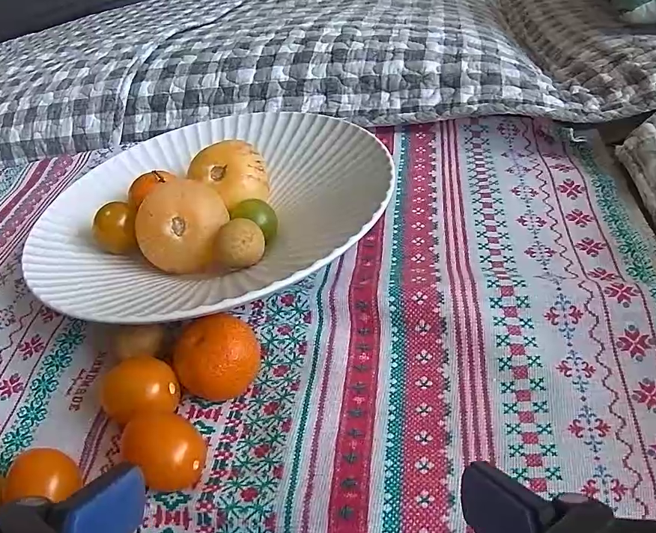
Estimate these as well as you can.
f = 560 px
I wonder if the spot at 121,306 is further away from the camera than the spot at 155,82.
No
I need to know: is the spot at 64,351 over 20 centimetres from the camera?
Yes
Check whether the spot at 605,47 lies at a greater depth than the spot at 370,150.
Yes
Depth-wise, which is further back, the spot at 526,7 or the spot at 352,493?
The spot at 526,7
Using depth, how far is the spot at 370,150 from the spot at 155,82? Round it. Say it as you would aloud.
Twenty-five centimetres
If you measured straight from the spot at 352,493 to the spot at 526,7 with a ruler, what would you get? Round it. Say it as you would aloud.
Sixty-nine centimetres
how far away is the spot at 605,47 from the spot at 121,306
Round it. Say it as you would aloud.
Forty-four centimetres
